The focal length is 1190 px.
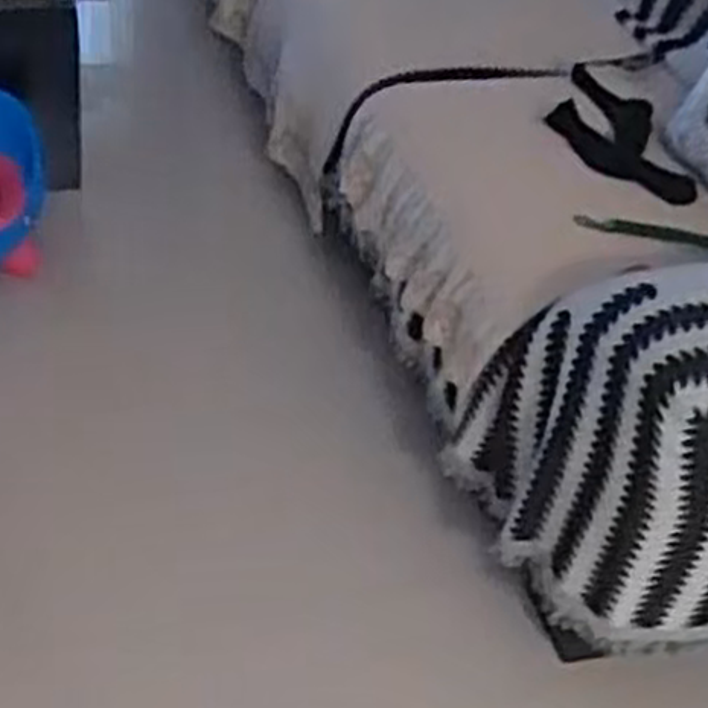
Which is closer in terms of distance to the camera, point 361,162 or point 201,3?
point 361,162

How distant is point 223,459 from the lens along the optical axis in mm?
2354

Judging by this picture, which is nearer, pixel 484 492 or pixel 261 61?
pixel 484 492

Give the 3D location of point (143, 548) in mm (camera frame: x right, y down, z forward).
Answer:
(-425, 391, 2389)

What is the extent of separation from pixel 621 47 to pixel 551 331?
2.949ft

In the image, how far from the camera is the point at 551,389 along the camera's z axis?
155.9 cm

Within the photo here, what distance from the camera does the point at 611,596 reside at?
1525mm

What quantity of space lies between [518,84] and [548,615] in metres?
0.837

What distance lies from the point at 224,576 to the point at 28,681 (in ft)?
1.436

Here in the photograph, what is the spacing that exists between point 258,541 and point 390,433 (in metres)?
0.426

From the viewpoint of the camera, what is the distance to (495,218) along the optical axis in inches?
72.71

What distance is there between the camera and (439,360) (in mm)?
1824

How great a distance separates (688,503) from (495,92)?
0.784 meters

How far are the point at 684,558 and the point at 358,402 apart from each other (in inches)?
31.85

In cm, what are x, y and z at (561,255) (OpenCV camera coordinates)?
(29.1, -14.2, 171.8)

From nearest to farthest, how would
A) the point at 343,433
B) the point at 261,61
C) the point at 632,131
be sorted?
the point at 632,131 → the point at 343,433 → the point at 261,61

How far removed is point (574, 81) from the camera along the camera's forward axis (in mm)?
1961

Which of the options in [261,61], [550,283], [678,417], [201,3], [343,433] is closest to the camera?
[678,417]

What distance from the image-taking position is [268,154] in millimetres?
2383

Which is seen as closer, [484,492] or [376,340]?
[484,492]

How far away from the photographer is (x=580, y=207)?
1743 millimetres

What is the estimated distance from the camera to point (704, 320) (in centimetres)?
137.4

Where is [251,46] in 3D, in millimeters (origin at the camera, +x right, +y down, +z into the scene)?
(-219, -655, 2504)
